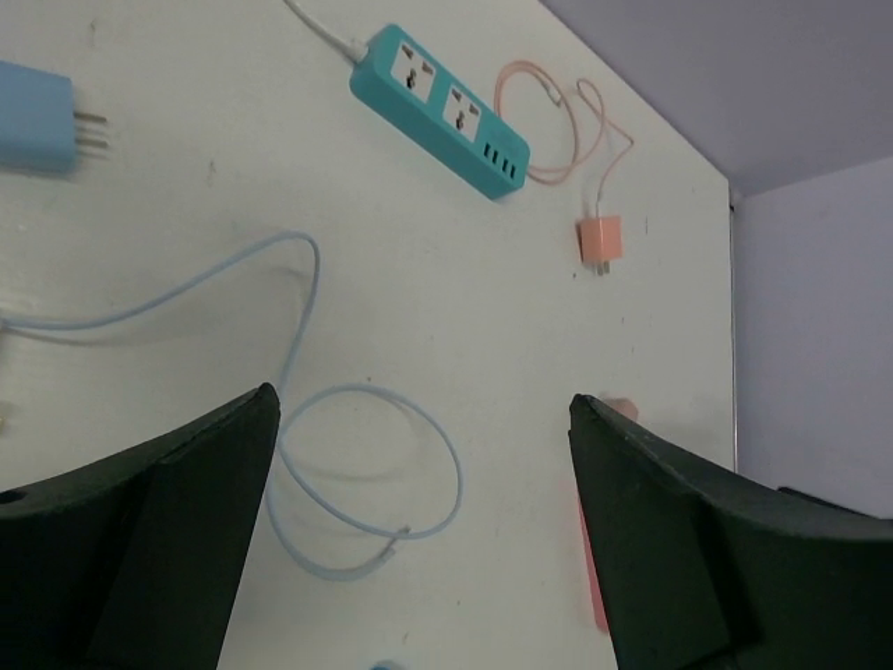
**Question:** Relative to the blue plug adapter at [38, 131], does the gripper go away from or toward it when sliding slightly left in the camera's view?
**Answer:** Toward

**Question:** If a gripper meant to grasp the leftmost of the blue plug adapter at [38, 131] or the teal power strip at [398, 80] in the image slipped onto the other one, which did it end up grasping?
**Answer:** The teal power strip

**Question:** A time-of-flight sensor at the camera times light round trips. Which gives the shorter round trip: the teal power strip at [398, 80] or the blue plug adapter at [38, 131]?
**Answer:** The blue plug adapter

